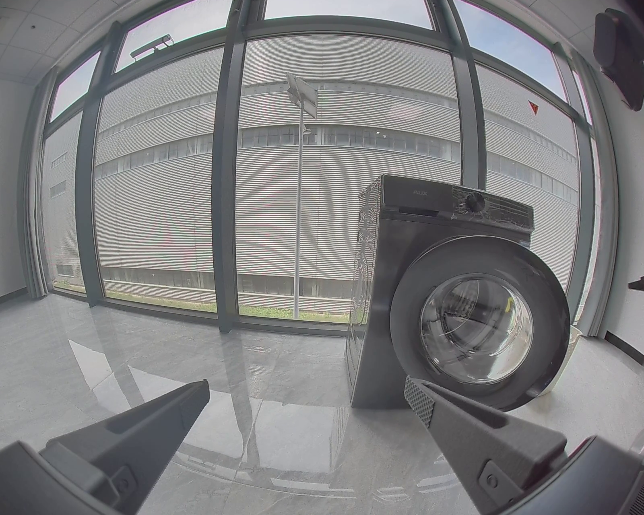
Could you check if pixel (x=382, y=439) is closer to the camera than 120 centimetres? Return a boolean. true
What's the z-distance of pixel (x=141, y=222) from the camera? 122 centimetres or so.
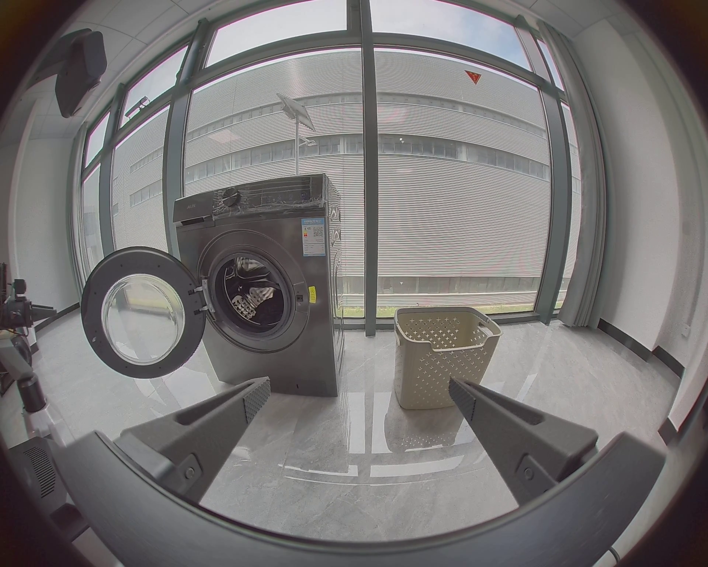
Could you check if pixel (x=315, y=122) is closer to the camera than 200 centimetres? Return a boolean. true
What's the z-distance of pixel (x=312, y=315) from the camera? 61 centimetres or so.
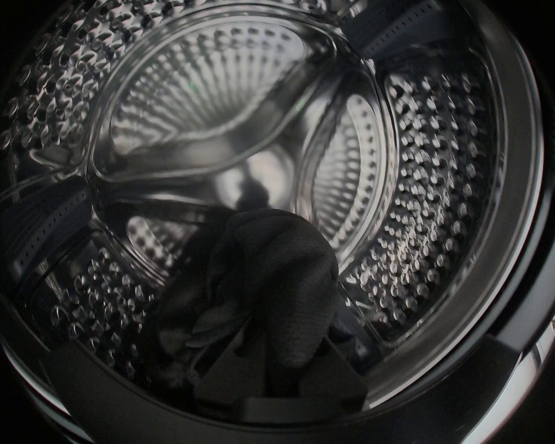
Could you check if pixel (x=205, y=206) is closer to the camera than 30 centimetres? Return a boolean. true
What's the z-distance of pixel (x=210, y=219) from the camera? 17 centimetres or so.
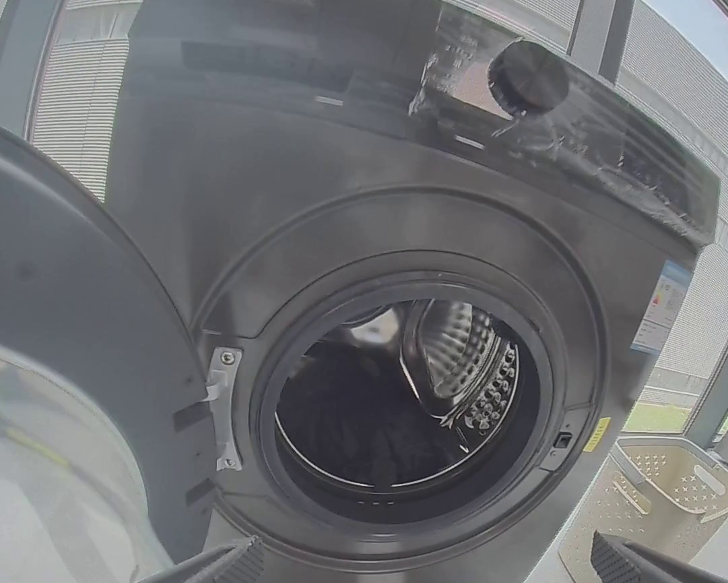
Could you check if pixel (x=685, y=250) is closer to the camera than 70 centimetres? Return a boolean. true
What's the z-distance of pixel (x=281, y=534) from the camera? 34 centimetres or so.
